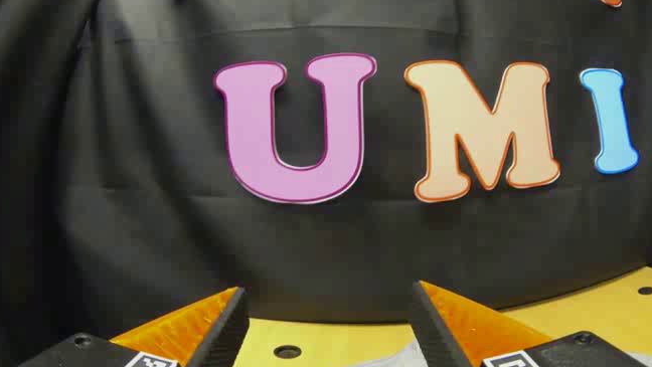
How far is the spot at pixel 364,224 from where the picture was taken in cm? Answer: approximately 59.4 cm
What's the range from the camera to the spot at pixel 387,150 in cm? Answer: approximately 57.0 cm
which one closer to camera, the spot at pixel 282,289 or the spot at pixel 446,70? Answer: the spot at pixel 446,70
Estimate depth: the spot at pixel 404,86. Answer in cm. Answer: approximately 55.5 cm
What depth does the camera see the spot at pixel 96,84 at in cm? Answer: approximately 54.9 cm
